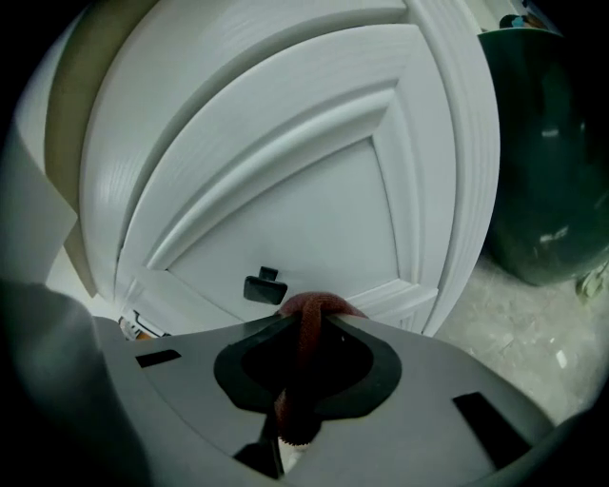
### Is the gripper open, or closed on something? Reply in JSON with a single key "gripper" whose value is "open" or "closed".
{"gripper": "closed"}

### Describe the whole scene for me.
A grey and black gripper fills the bottom of a wide, fisheye view, with a soft-looking dark red item between its jaws. Beyond it is a white panelled door with a small black handle. A large, shiny dark green container stands on a pale floor to the right.

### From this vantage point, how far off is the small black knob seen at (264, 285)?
Somewhere near 10.5 cm.

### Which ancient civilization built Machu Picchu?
Machu Picchu was built by the Inca.

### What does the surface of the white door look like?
It has raised, moulded panel edges with faint wood-grain lines.

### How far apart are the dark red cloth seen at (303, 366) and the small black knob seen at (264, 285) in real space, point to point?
About 6.5 cm, straight-line.

